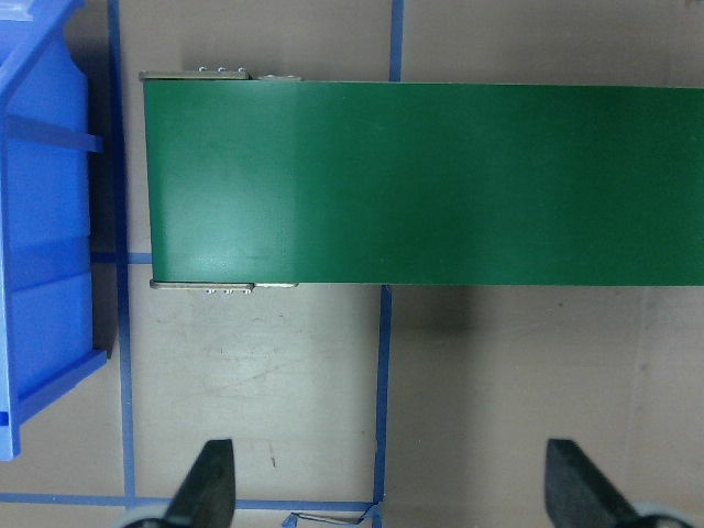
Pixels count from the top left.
Give the depth of the spot at pixel x=580, y=373 relative to the camera. Use a full sentence.
The z-distance from the camera to the spot at pixel x=580, y=373 is 47.9cm.

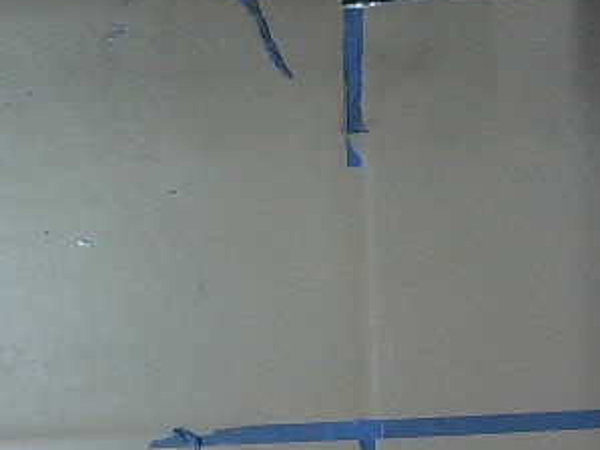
Give the depth of the spot at pixel x=125, y=440 relative to the camera. Use a full sentence.
The z-distance from the camera to the spot at pixel x=125, y=440 is 49.6cm.

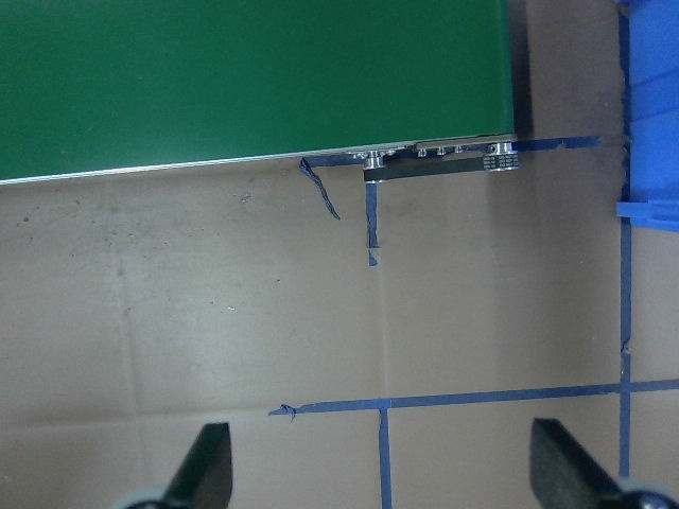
Give the depth of the spot at pixel x=394, y=24 relative to the camera. Use a full sentence.
The z-distance from the camera to the spot at pixel x=394, y=24 is 38.0cm.

